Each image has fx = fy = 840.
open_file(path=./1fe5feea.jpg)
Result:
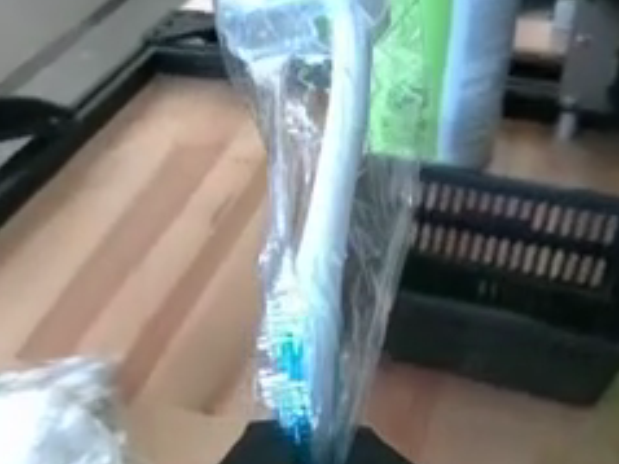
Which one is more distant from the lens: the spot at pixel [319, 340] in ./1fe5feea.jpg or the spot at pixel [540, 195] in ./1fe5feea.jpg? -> the spot at pixel [540, 195] in ./1fe5feea.jpg
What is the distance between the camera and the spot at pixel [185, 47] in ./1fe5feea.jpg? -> 27.3 inches
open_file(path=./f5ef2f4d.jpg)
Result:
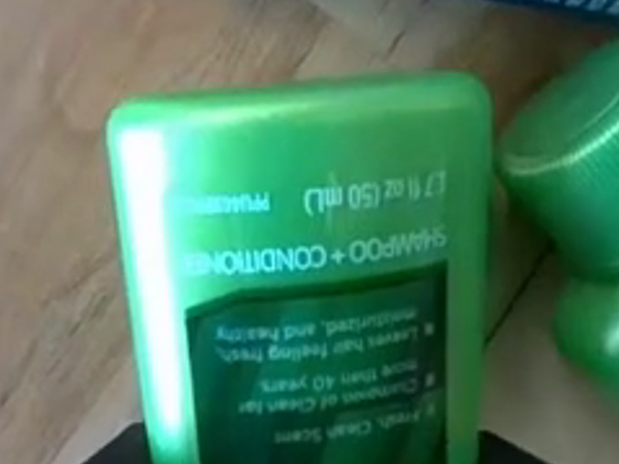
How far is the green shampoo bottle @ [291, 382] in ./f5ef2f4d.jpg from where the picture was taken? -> 2.9 inches
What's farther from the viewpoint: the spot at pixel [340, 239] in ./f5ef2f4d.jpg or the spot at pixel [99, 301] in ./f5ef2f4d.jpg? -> the spot at pixel [99, 301] in ./f5ef2f4d.jpg
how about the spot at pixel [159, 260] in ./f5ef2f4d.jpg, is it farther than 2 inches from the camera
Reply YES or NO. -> YES
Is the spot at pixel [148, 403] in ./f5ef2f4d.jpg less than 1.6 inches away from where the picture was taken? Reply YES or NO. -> NO
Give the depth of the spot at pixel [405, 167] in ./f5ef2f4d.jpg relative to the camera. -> 2.9 inches
